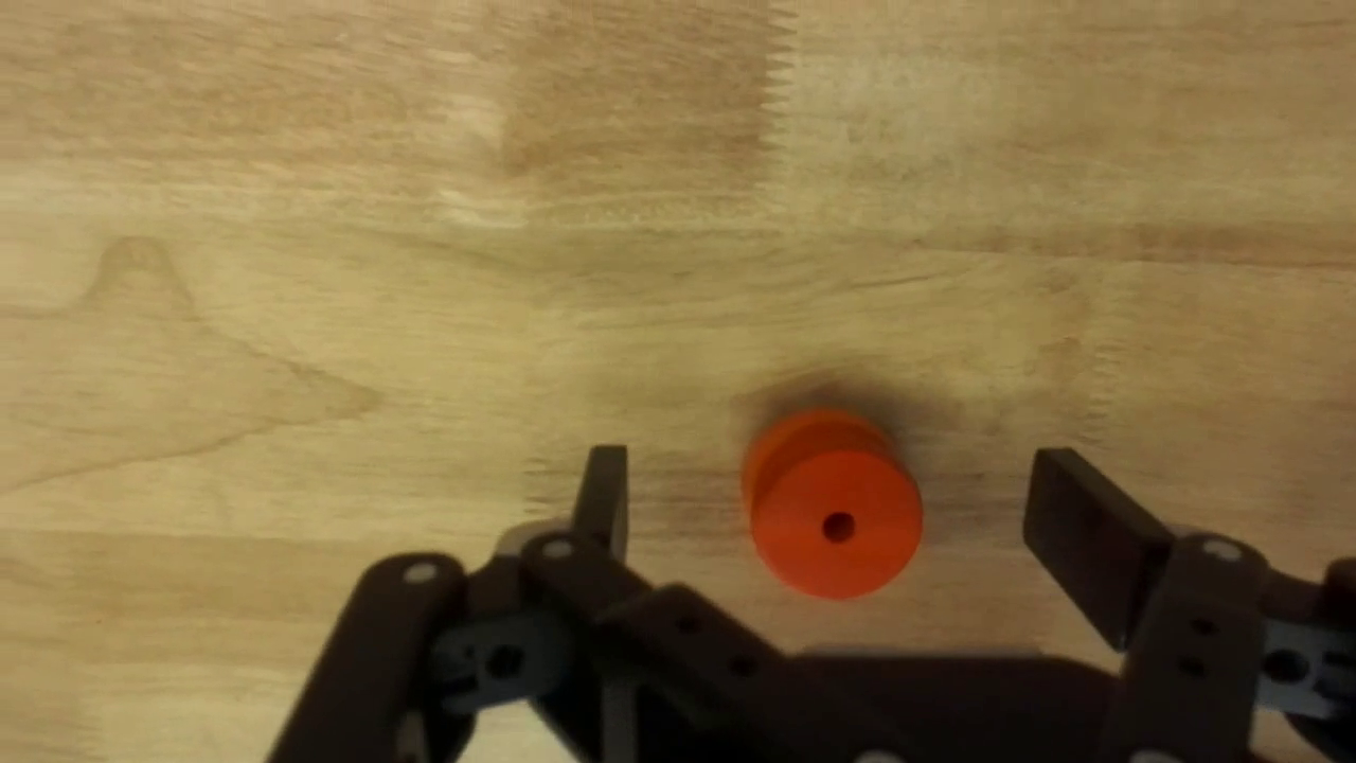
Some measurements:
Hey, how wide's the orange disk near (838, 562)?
roughly 0.035m

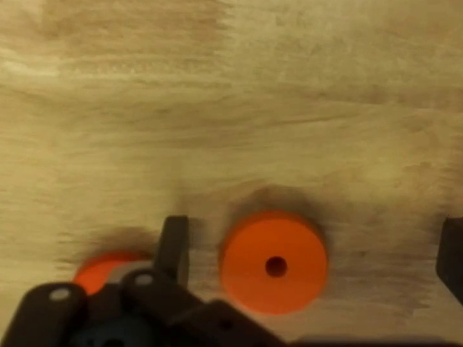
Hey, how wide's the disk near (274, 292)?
roughly 0.036m

